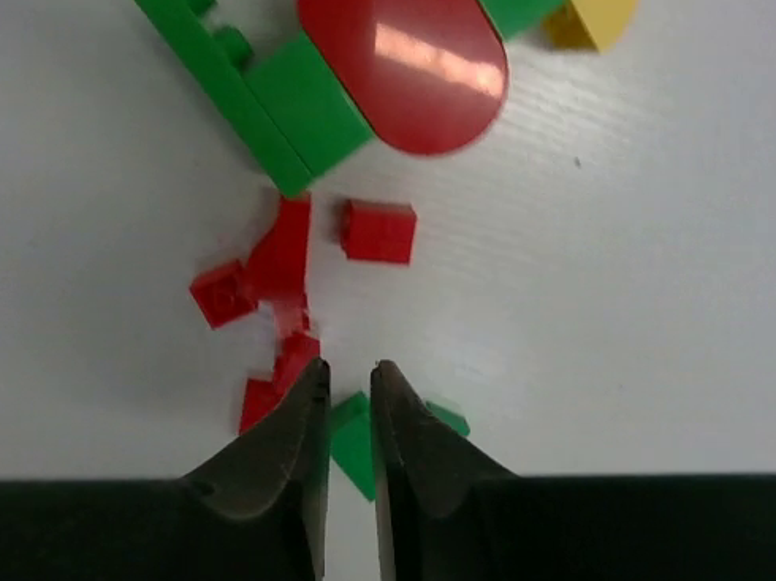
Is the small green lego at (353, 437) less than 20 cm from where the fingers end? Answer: Yes
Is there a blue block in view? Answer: No, none is visible.
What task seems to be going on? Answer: A gripper seems to be reaching toward a green block, perhaps to pick it up.
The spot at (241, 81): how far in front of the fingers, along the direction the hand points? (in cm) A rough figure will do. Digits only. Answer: 5
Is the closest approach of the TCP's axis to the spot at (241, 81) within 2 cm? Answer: No
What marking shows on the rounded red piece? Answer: A pale, shiny streak of reflected light runs across it.
